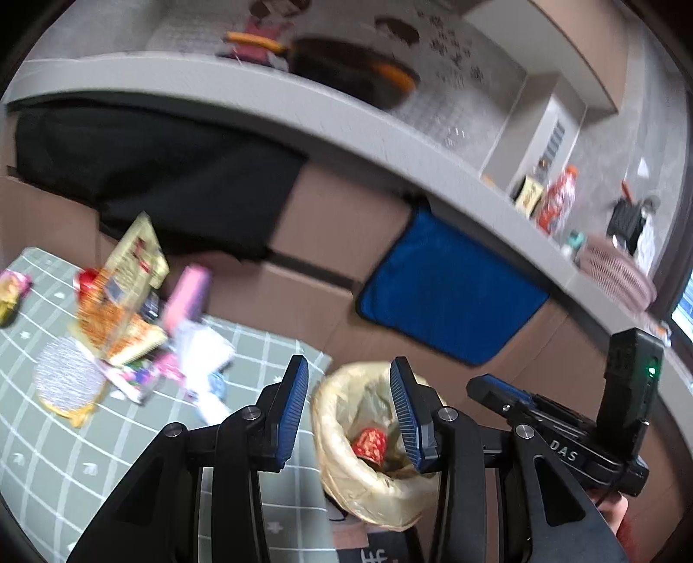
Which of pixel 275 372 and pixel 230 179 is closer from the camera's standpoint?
pixel 230 179

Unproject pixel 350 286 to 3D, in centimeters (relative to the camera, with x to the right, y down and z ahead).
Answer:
(0.4, -0.9, 39.1)

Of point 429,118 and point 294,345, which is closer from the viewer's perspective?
point 294,345

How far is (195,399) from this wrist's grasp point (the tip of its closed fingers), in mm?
233

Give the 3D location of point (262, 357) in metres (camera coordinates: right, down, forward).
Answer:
(-0.122, 0.092, 0.363)

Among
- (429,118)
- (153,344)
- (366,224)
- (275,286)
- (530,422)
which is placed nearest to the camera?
(530,422)

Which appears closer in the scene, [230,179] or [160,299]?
[230,179]

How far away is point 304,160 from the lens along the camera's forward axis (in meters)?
0.29

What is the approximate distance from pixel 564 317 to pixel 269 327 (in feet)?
1.89

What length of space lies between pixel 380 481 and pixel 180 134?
18.38 inches

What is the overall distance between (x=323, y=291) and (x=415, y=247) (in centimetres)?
14.4

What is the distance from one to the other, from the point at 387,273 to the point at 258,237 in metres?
0.18

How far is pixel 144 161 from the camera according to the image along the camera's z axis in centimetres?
23.1

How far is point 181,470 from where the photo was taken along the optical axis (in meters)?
0.05

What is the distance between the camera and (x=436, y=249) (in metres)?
0.36

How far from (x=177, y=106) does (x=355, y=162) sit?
24.5 centimetres

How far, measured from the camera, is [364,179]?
0.31 meters

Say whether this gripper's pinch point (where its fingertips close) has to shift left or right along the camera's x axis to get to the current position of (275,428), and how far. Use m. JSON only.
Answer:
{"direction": "left", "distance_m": 0.021}

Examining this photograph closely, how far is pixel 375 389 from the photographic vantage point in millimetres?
398

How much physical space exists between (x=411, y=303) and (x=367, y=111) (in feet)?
0.92

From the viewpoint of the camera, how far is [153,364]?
23.9 cm

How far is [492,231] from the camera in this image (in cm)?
34.2

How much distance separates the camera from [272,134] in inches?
10.50

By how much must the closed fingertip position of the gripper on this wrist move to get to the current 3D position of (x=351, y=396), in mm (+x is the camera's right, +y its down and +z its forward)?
(6, 110, 224)

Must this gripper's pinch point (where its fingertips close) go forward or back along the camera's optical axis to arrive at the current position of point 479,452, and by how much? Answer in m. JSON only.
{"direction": "back", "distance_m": 0.073}

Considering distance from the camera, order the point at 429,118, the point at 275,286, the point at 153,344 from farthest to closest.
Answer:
the point at 429,118 → the point at 275,286 → the point at 153,344

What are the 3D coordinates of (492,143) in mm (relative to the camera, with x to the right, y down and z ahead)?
(550, -564, 785)
